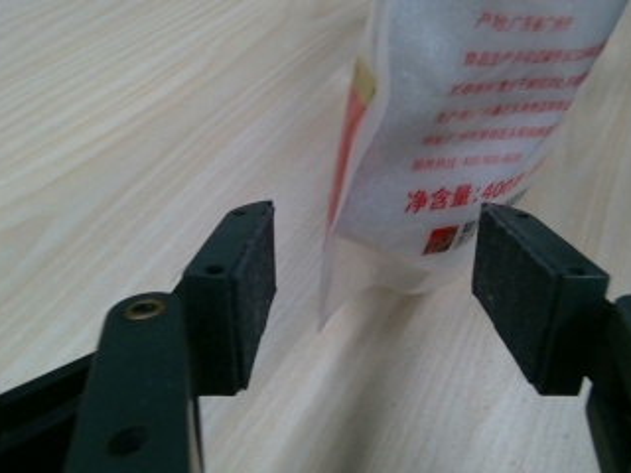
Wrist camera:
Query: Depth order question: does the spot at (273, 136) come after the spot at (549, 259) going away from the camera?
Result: yes
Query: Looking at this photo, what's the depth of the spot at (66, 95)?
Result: The camera is 217 mm from the spot at (66, 95).
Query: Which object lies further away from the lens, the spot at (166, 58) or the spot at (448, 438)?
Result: The spot at (166, 58) is further.
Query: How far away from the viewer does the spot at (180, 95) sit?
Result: Around 222 mm.
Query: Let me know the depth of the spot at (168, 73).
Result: It's 233 mm away.
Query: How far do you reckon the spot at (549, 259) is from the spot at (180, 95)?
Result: Roughly 198 mm in a straight line.
